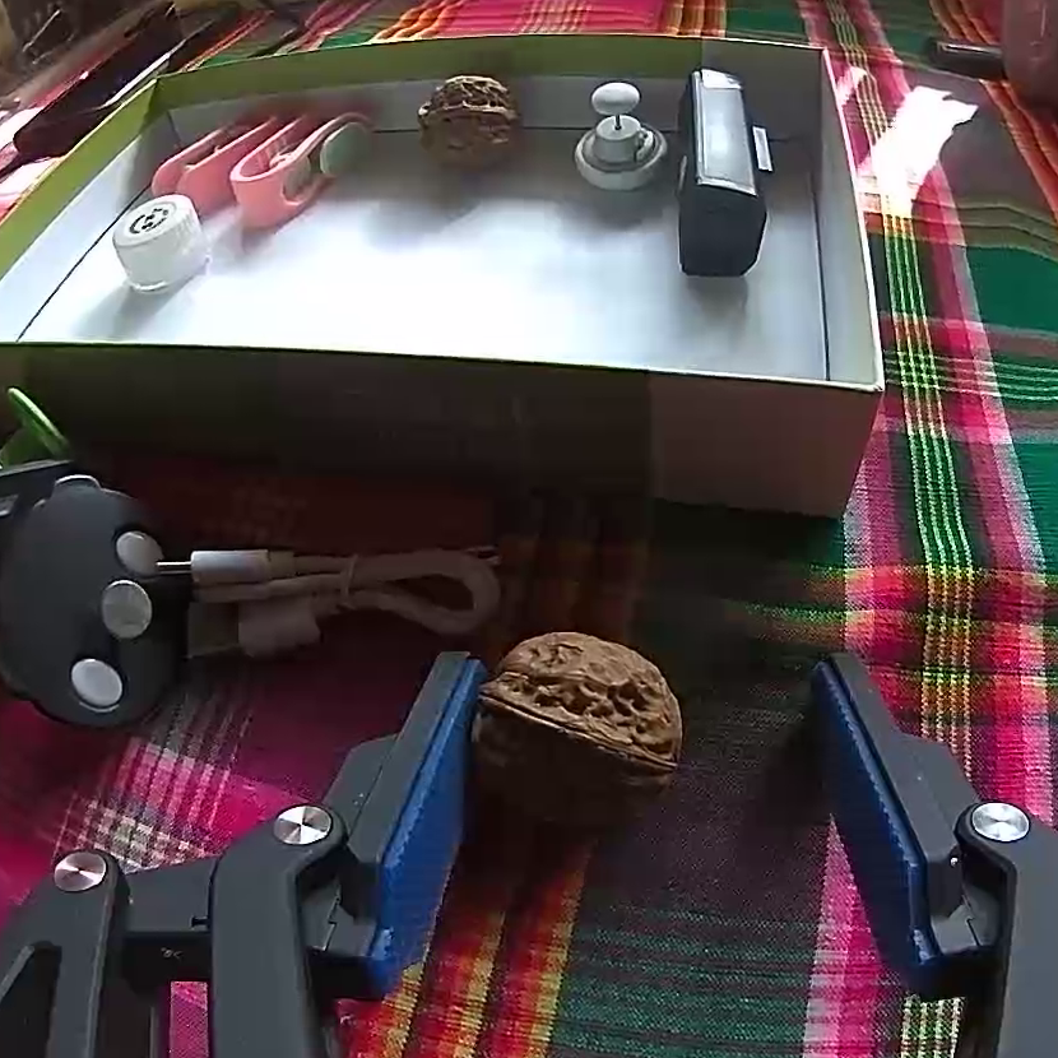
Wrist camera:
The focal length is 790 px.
The walnut at pixel column 579, row 722 measures 1.1 in across.
Seen from the camera, the walnut at pixel column 579, row 722 lies at a depth of 4.0 in.
